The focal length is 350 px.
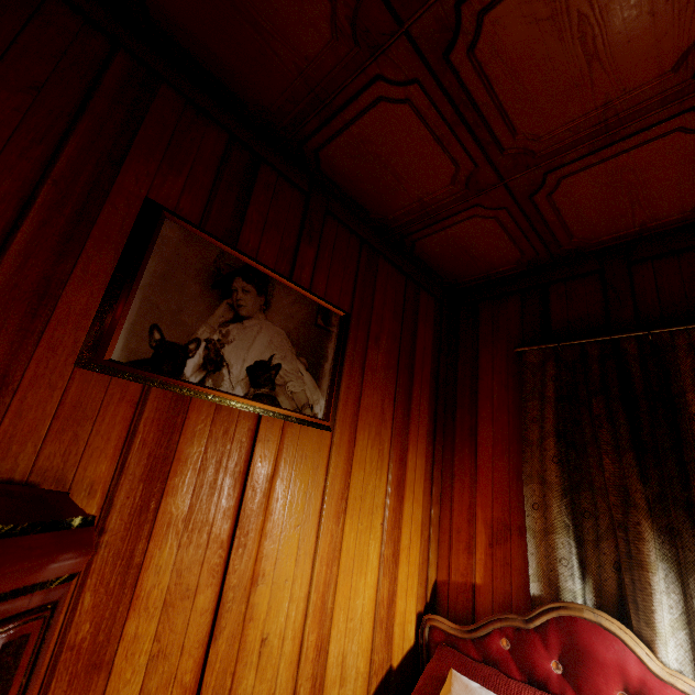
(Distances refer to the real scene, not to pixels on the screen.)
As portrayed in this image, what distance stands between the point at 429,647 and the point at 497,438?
119cm

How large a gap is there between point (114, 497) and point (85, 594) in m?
0.25

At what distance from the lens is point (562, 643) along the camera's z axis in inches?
60.0

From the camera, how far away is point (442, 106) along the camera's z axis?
1.44 metres

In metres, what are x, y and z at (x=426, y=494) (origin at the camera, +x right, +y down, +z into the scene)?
(0.49, 0.92, 2.20)

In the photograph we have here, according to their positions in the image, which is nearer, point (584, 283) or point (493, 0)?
point (493, 0)

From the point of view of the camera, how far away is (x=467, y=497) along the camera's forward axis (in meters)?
2.18

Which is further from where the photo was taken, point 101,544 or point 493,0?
point 493,0

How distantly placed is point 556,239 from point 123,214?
218cm

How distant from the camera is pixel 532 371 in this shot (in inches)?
81.1

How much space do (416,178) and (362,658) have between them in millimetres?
2345

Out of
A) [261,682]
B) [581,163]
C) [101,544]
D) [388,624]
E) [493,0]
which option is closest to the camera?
[101,544]

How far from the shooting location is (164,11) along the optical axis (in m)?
1.26

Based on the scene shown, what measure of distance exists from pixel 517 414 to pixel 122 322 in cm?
209

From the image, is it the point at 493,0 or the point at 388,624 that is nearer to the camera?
the point at 493,0

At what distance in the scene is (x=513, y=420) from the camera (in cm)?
215

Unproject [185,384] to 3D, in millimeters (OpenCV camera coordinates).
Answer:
(-574, 131, 1241)

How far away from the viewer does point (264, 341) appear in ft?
4.97

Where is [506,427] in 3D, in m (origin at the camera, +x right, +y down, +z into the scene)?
(0.97, 0.49, 2.16)

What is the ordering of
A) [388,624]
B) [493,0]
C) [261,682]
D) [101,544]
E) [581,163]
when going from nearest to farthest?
[101,544] < [493,0] < [261,682] < [581,163] < [388,624]

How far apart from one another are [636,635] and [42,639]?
1.97 meters

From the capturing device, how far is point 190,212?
138 centimetres

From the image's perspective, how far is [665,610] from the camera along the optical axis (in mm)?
1366
